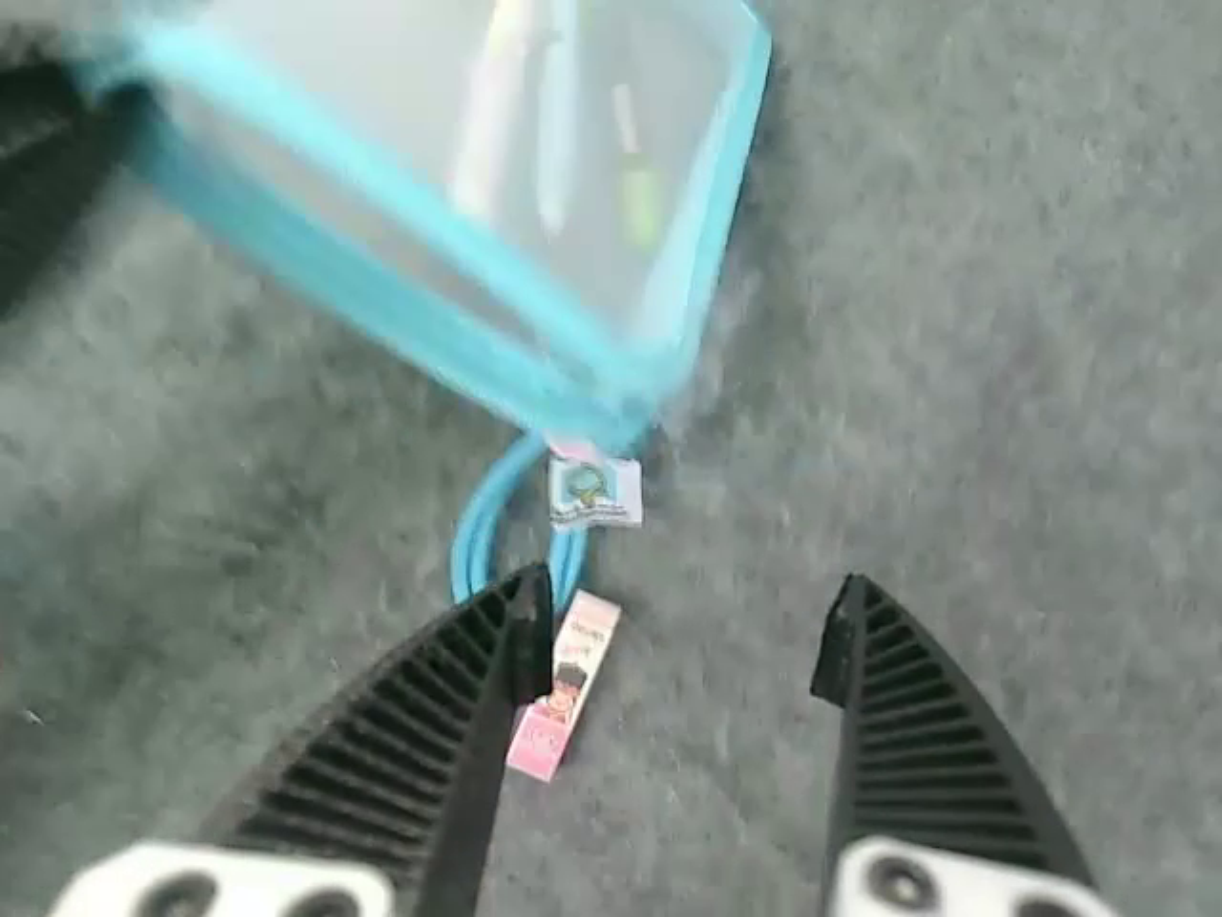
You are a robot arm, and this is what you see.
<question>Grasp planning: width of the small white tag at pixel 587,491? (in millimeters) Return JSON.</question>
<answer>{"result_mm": 21}</answer>
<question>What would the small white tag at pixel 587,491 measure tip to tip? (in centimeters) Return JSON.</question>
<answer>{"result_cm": 3.1}</answer>
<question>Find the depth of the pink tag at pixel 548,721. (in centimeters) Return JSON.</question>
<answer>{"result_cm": 27.5}</answer>
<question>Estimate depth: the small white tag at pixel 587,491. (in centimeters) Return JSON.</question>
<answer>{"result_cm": 29.6}</answer>
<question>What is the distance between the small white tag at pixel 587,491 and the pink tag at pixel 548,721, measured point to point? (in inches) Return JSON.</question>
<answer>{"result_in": 3.0}</answer>
